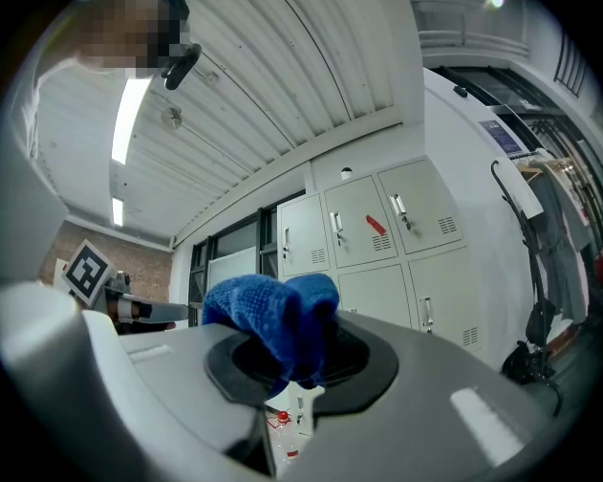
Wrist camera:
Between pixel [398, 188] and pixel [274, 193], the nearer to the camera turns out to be pixel [398, 188].
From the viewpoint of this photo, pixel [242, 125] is 1231 millimeters away.
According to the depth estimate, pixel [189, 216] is 2720 millimeters from the camera.
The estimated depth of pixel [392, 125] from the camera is 1102 millimeters.
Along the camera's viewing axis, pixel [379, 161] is 1102 millimeters out.
